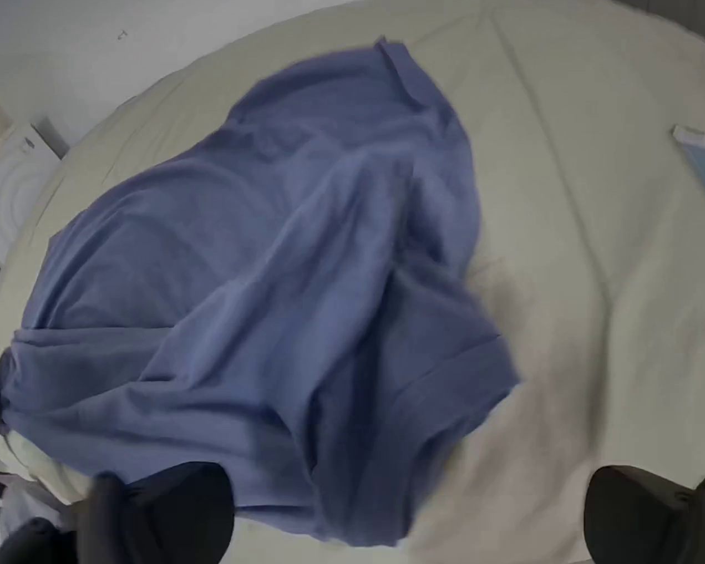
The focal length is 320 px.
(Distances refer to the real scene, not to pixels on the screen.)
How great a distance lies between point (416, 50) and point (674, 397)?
0.410 m

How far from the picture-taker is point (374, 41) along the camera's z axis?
35.7 cm

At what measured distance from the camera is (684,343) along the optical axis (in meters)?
0.101

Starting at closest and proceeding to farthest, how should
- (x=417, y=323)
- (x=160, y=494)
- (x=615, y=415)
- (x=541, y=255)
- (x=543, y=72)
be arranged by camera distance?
1. (x=160, y=494)
2. (x=615, y=415)
3. (x=541, y=255)
4. (x=417, y=323)
5. (x=543, y=72)

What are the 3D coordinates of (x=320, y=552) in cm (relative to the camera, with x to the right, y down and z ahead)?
(-2.2, 12.6, 11.2)

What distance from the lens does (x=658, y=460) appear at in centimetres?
8.1

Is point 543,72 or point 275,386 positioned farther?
point 543,72

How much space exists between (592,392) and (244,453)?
0.206 meters

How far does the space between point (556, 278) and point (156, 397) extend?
29.1cm

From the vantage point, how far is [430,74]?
27.0 cm

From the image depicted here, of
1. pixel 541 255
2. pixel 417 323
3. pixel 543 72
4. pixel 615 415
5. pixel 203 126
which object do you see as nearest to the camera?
pixel 615 415

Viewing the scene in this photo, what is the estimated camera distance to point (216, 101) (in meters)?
0.384

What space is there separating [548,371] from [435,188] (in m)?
0.149

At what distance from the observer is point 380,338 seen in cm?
18.6

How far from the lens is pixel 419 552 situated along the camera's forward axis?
0.101m

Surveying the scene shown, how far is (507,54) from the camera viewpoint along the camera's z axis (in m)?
0.270

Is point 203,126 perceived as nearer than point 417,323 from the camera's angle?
No

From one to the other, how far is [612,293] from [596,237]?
3.8 centimetres

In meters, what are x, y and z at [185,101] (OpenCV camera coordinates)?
(-0.296, -0.310, 0.447)

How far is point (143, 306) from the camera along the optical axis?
0.214 meters

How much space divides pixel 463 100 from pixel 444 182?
9.4 centimetres

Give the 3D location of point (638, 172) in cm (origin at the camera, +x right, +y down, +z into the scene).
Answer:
(20.4, -9.1, 15.8)

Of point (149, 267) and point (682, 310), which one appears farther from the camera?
point (149, 267)
